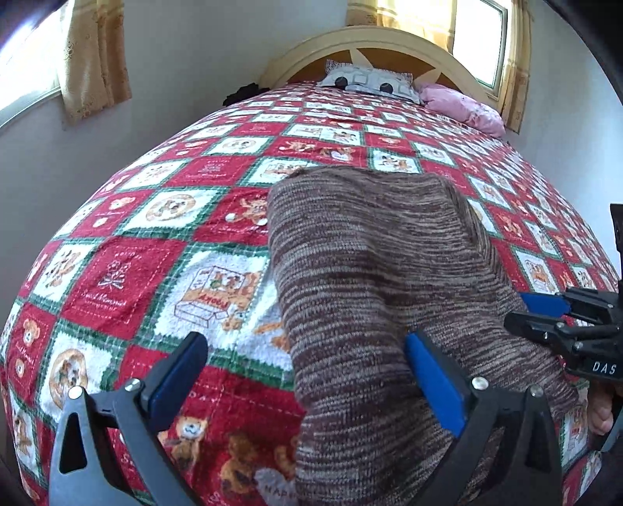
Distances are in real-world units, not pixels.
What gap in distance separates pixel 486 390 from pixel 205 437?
12.3cm

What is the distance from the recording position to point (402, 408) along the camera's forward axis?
2.88 inches

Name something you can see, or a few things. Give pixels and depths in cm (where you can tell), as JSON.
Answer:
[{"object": "brown knit garment", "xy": [373, 265]}, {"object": "bed", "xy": [163, 217], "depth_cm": 20.2}]

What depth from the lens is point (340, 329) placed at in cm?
8.6

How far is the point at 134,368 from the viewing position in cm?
10.7

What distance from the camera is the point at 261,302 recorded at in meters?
0.149

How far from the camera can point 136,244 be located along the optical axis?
0.176 m

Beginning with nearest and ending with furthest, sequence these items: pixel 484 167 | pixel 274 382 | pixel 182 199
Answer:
pixel 274 382 < pixel 182 199 < pixel 484 167

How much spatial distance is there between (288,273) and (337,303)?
29 mm

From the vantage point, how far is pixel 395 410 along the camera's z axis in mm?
72

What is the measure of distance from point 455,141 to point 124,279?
2.486 ft

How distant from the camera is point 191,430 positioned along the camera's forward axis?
8.9 cm

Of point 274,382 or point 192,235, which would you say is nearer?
point 274,382

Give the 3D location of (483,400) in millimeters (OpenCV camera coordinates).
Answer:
(55, 42, 49)

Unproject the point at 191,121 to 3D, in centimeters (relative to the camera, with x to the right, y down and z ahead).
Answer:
(-79.9, -102.5, 132.9)

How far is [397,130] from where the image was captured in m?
0.444

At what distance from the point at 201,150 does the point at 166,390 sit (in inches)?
14.04

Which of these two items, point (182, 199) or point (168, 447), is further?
point (182, 199)
